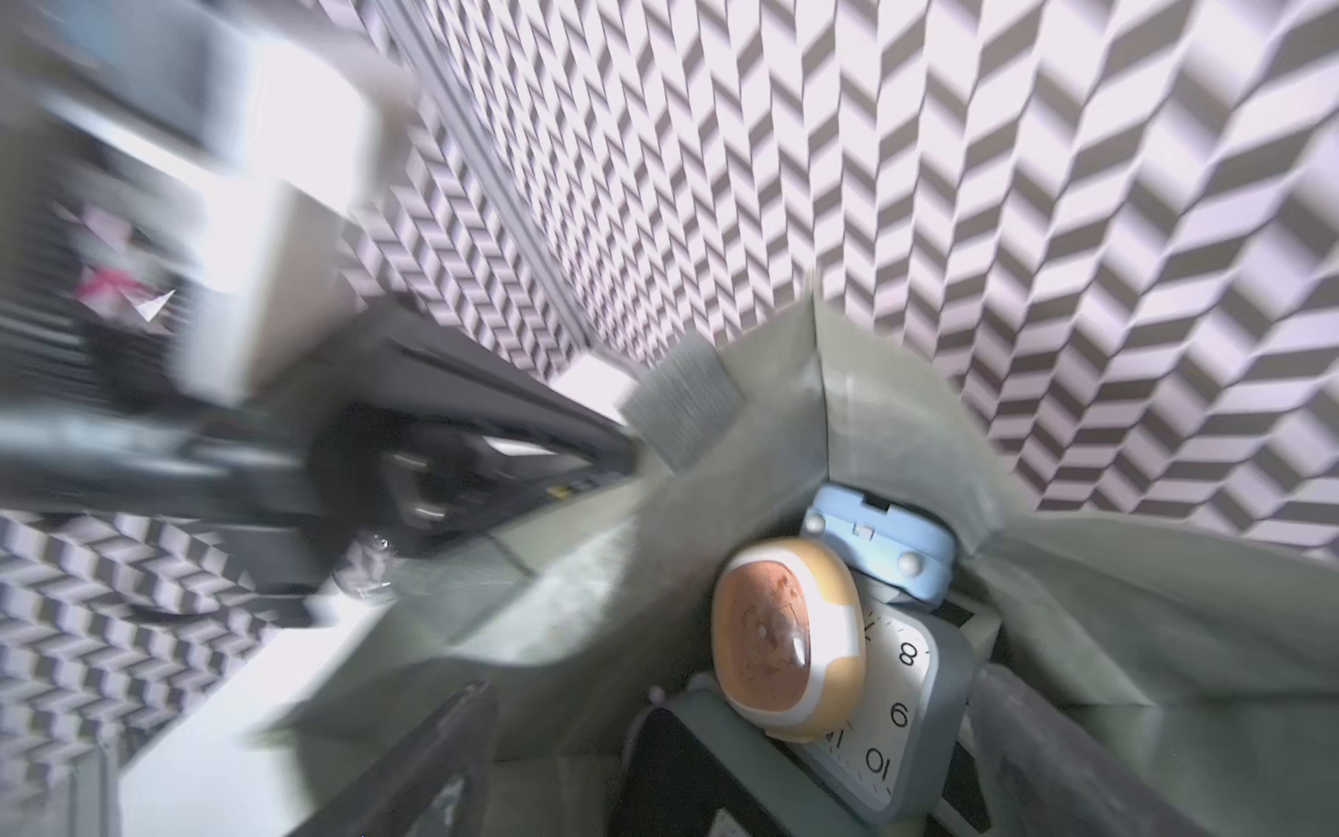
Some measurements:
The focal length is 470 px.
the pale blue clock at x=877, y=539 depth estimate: 19.6 cm
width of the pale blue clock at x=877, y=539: 3.1 cm
